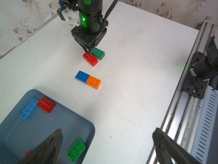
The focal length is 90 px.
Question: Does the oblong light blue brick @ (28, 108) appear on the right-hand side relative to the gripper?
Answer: nope

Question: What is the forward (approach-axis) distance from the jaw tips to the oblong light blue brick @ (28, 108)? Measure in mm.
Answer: 177

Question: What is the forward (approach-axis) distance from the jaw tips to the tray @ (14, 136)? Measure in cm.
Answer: 12.7

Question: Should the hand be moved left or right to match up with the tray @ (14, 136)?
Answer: left

